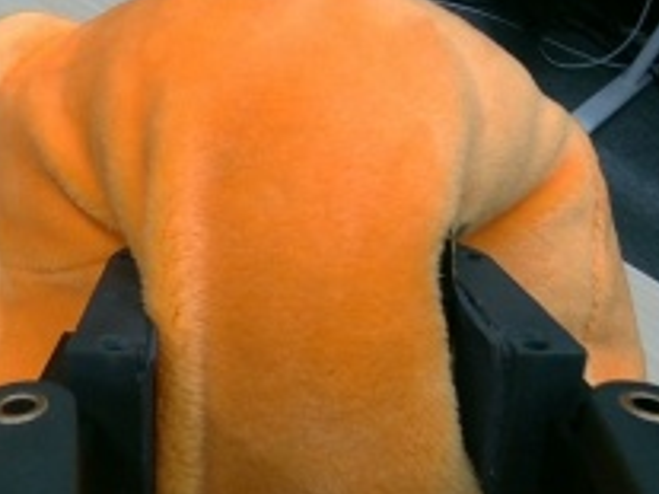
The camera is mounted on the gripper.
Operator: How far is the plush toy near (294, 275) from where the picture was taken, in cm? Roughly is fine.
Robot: About 8 cm.
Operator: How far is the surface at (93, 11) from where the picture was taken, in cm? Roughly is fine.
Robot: About 58 cm.
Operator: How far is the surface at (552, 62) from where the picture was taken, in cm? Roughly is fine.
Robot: About 197 cm.
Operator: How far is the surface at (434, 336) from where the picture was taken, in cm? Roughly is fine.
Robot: About 8 cm.
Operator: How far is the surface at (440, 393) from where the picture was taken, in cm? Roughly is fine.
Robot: About 8 cm.
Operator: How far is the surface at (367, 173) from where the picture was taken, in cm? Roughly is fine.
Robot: About 8 cm.
